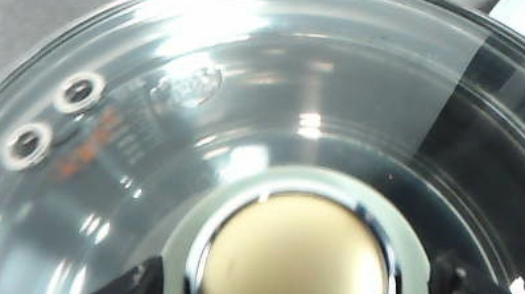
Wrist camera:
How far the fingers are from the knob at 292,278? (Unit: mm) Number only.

7

